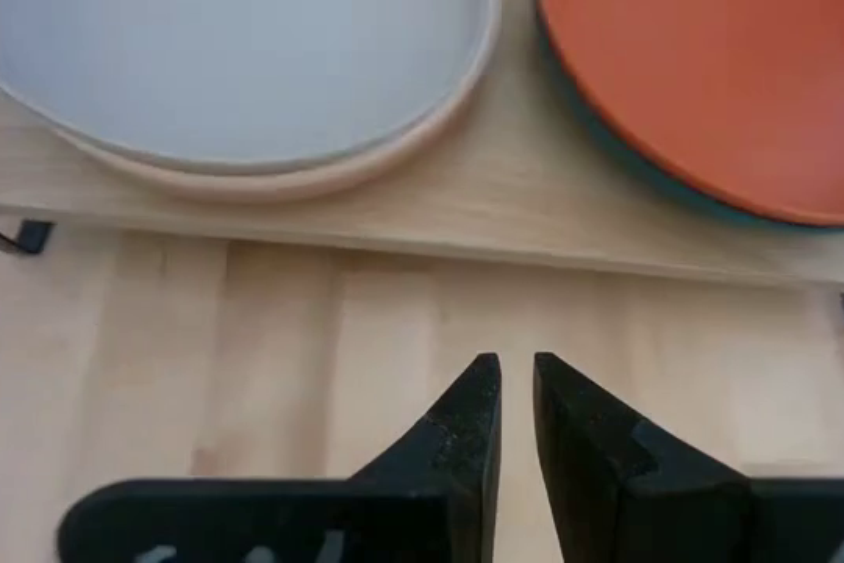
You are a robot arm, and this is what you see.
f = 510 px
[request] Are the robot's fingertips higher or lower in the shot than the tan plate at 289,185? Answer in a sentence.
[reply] The robot's fingertips are lower in the shot.
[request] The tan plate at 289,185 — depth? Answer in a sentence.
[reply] Its depth is about 16.5 cm.
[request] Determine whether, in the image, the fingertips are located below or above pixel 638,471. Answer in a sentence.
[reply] The fingertips appear above pixel 638,471 in the image.
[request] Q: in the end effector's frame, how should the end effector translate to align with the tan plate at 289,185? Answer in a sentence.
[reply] Jog 7.1 cm left and 2.8 cm up.
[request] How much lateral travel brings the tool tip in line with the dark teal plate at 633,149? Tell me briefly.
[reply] From here, 4.6 cm right.
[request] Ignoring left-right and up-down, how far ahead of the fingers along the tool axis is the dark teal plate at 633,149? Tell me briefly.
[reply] 9.2 cm from the fingertips.
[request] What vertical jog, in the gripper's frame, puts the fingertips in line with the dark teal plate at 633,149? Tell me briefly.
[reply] Target offset 3.7 cm up.
